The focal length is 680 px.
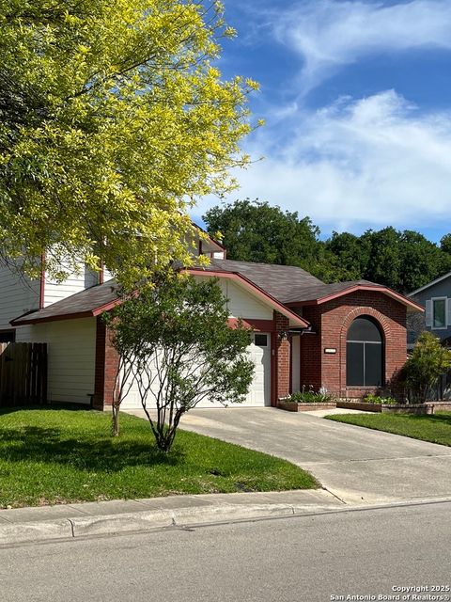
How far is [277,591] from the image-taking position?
5.52 meters

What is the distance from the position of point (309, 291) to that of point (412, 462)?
35.7ft

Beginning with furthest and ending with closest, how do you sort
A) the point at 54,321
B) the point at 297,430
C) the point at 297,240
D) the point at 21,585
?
the point at 297,240
the point at 54,321
the point at 297,430
the point at 21,585

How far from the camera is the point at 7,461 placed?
1016 centimetres

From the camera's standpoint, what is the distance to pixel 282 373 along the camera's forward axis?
20.5m

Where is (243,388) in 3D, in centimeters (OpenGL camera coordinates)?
(29, -140, -1077)

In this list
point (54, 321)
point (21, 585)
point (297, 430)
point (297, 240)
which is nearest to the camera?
point (21, 585)

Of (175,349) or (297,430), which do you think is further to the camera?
(297,430)

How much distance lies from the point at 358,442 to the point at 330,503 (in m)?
5.42

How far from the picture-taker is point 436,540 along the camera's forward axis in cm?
738

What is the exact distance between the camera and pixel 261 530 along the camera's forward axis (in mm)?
7859

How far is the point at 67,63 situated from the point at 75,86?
0.55m

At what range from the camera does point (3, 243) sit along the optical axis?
424 inches

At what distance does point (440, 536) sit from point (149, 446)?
578cm

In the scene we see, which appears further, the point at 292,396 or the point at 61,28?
the point at 292,396

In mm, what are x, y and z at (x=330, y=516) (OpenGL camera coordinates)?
(1372, -2824, -8844)

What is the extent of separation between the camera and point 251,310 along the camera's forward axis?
20156mm

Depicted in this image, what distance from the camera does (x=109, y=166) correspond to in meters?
8.98

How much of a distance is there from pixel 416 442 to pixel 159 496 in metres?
8.00

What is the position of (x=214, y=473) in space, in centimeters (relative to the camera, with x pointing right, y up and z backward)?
(-17, -270, -1056)

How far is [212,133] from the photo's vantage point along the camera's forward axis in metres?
11.0

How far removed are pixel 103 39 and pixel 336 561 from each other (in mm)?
7365
